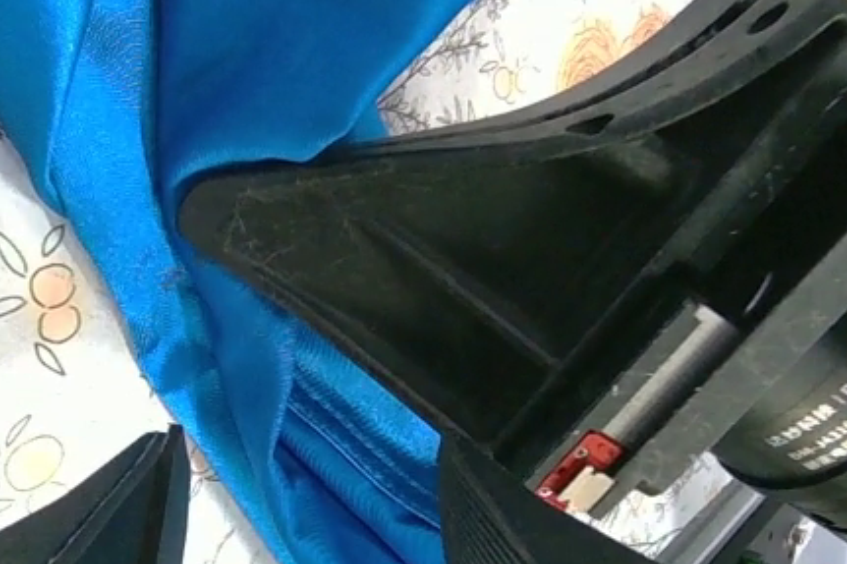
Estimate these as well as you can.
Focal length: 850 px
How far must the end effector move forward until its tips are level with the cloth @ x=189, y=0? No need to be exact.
Close to 3 inches.
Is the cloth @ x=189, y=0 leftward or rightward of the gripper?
Easy: left.
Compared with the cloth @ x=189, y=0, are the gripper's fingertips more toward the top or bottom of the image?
The gripper's fingertips are nearer the bottom of the image than the cloth @ x=189, y=0.
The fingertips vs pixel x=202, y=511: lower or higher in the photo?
In the photo, the fingertips appear higher than pixel x=202, y=511.
